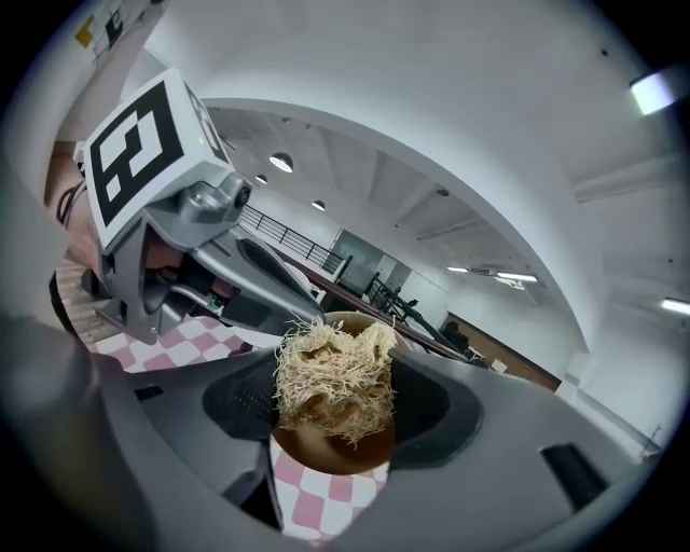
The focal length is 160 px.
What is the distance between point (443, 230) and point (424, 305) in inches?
136.36

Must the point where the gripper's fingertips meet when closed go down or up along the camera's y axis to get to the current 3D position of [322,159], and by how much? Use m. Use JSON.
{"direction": "up", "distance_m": 3.572}

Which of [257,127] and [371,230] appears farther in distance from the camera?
[371,230]

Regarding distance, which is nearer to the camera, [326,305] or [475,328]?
[326,305]

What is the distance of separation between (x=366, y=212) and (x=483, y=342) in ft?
20.450

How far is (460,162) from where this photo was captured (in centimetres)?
94.9

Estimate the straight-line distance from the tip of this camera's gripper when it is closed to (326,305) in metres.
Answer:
1.134

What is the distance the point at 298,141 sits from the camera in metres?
4.050

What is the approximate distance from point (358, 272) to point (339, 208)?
2795 mm

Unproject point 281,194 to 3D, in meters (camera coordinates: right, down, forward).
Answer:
(-2.617, -3.344, 6.550)

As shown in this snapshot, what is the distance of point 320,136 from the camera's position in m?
3.402

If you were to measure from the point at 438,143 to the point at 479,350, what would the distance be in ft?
18.829

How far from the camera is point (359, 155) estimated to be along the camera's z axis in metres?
3.603

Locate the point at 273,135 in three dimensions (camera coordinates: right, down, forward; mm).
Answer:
(-2150, -4271, 4038)

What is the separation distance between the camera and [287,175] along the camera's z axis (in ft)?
20.939

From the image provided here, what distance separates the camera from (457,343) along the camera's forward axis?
128.72 inches

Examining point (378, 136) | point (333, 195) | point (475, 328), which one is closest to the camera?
point (378, 136)

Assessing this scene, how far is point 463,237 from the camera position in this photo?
13.278 feet

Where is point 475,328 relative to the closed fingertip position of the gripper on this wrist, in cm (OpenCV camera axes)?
(458.7, 191.2, 436.1)

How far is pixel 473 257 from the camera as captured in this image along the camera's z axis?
4505 millimetres

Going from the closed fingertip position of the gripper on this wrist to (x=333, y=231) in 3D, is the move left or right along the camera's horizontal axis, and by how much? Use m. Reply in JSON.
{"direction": "left", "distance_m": 0.321}

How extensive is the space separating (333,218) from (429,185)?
13.303 feet

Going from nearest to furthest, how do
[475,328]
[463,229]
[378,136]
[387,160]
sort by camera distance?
[378,136] → [387,160] → [463,229] → [475,328]

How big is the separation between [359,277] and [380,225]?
234.5 centimetres

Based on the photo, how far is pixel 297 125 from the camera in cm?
328.8

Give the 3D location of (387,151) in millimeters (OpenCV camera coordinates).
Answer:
(382, -993, 1153)

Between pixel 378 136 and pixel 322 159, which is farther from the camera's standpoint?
pixel 322 159
